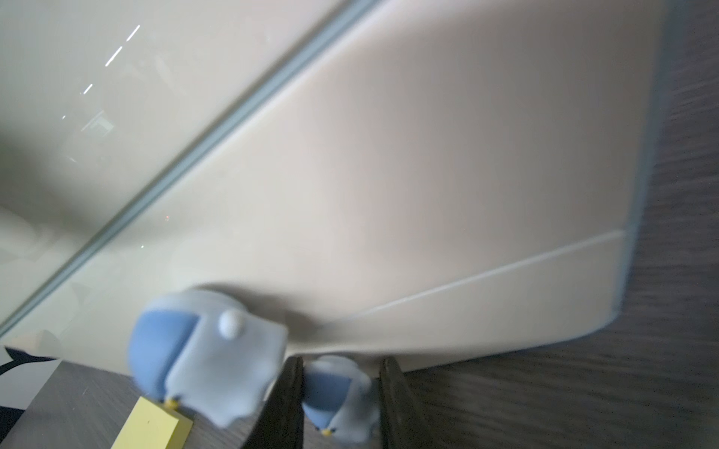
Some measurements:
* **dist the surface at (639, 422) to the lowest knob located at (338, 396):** 8 cm
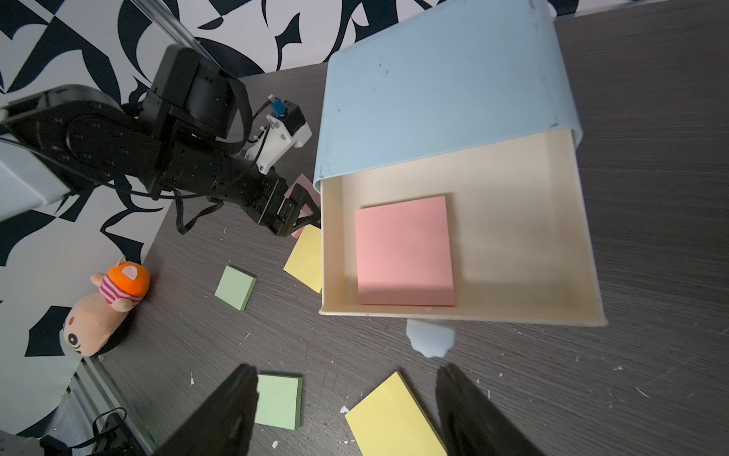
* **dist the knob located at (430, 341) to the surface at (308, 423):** 24 cm
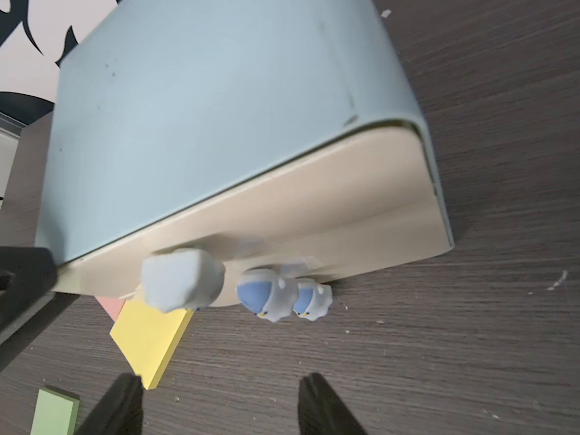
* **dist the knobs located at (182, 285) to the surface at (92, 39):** 15 cm
